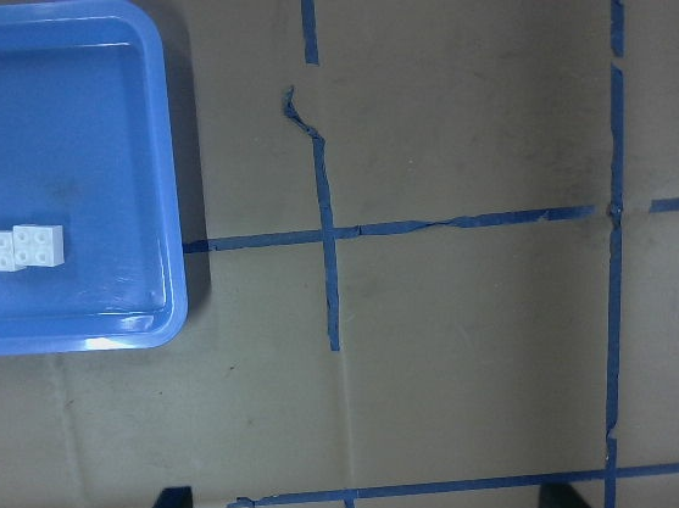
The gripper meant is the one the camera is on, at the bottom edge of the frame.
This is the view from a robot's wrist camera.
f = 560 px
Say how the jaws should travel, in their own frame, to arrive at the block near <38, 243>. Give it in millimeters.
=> 239 millimetres left, then 71 millimetres up, then 300 millimetres forward
